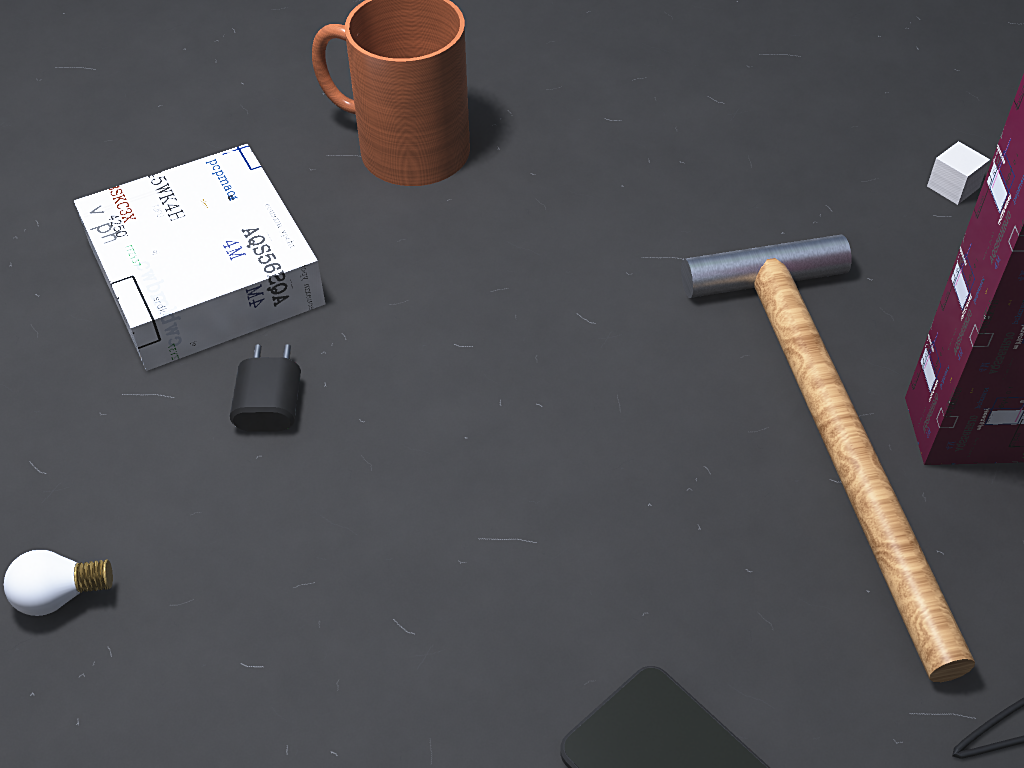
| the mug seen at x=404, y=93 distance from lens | 869 mm |
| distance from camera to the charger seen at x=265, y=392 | 782 mm |
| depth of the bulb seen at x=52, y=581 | 692 mm |
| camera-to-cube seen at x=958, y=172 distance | 900 mm |
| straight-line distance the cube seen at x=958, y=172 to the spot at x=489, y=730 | 518 mm |
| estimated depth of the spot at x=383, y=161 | 922 mm |
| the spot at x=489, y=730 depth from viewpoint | 667 mm |
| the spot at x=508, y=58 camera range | 1029 mm |
